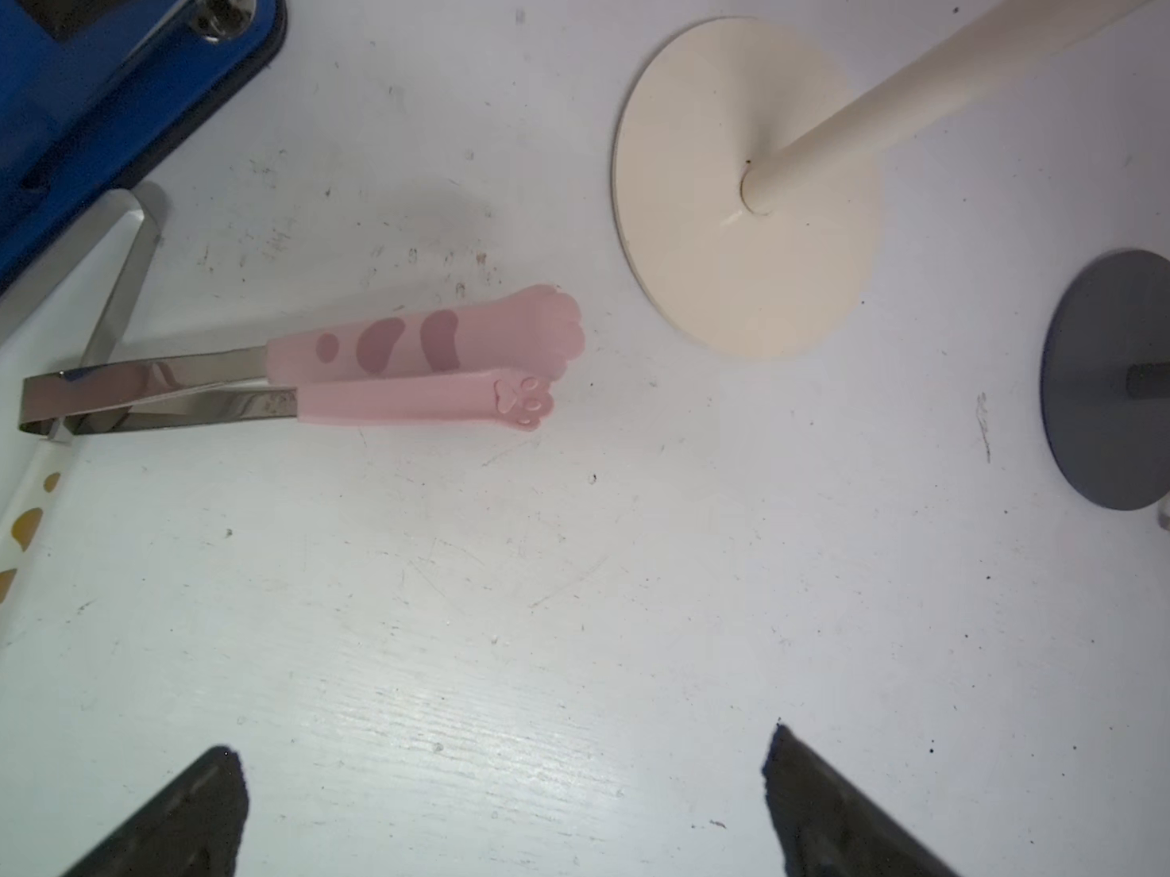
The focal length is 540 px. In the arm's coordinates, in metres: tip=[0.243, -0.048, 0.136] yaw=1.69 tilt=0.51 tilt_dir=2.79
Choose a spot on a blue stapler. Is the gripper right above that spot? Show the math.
Blue stapler: pixel (36, 101)
Where the gripper would land: (432, 594)
Error right in the picture ≈ -0.110 m
Error up in the picture ≈ 0.141 m
Picture right, in the arm's axes = (cos(yaw), sin(yaw)) = (cos(1.69), sin(1.69)) = (-0.119, 0.993)
Picture up, in the arm's axes = (-sin(yaw), cos(yaw)) = (-0.993, -0.119)
Move = error right × picture right + error up × picture up = -0.110 × (-0.119, 0.993) + 0.141 × (-0.993, -0.119) = (-0.127, -0.126) m
Target = tip + move = (0.243, -0.048) + (-0.127, -0.126) = (0.116, -0.174) m
Length of the move = √((-0.127)² + (-0.126)²) = 0.179 m
Lined up (within 0.02 m)? 0.179 ≥ 0.02, so no
